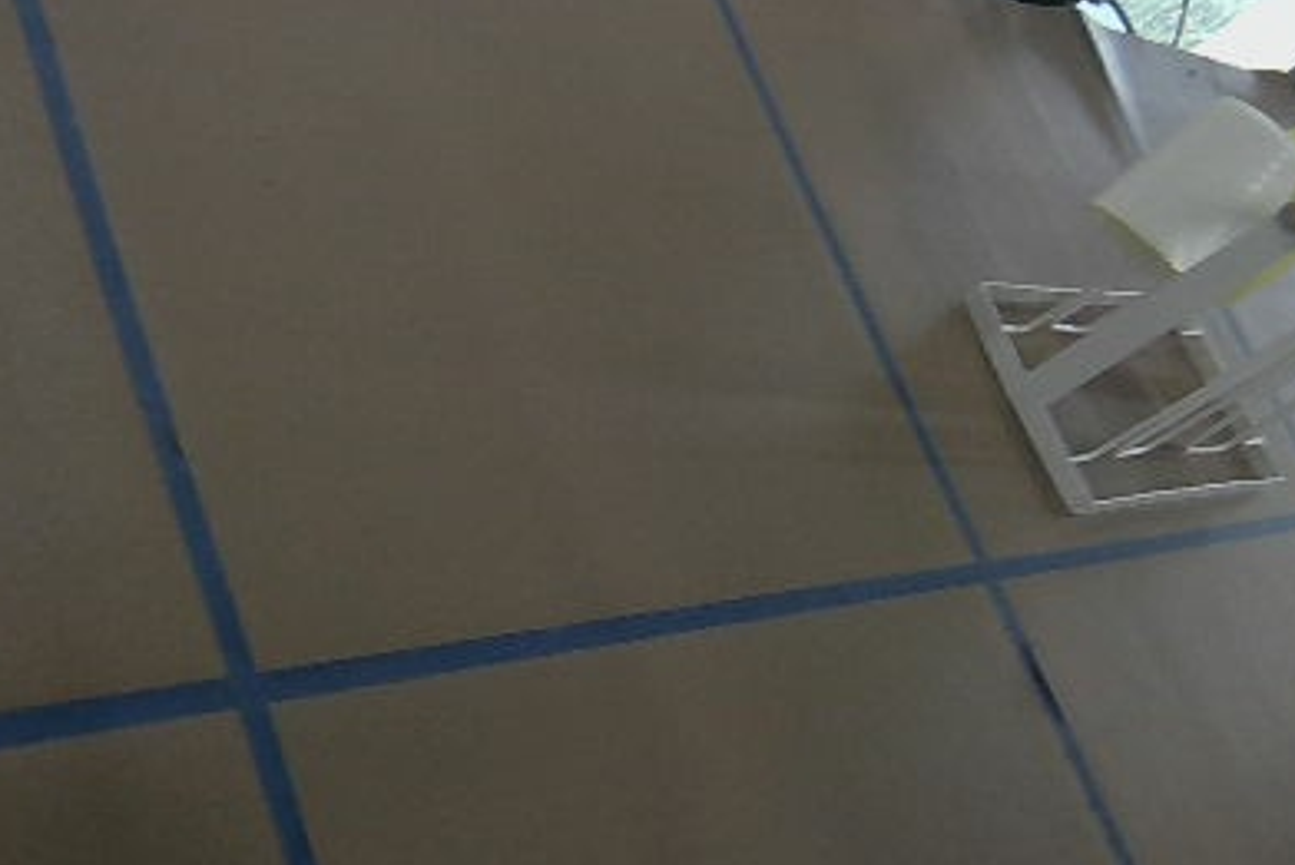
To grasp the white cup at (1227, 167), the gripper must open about 0.056 metres.
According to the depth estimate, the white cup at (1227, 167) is 0.739 metres from the camera.
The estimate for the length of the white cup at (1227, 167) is 0.083 metres.
